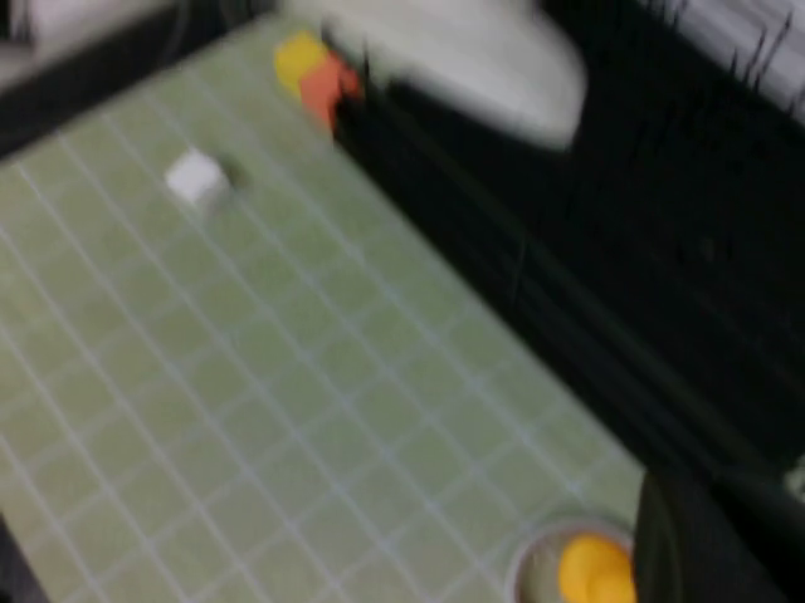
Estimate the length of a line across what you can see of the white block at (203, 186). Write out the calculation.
Real size: about 4.1 cm
Edges: (177, 160), (218, 201)
Size in the image = sqrt((218 - 177)^2 + (201 - 160)^2) = 58 px
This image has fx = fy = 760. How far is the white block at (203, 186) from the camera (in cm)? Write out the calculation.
Depth = focal length * real size / size in the image = 760 * 4.1 / 58 = 53.7 cm
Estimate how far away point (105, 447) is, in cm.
51.5
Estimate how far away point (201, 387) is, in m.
0.529
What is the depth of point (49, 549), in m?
0.492
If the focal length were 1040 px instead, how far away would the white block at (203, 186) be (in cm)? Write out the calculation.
Depth = focal length * real size / size in the image = 1040 * 4.1 / 58 = 73.5 cm
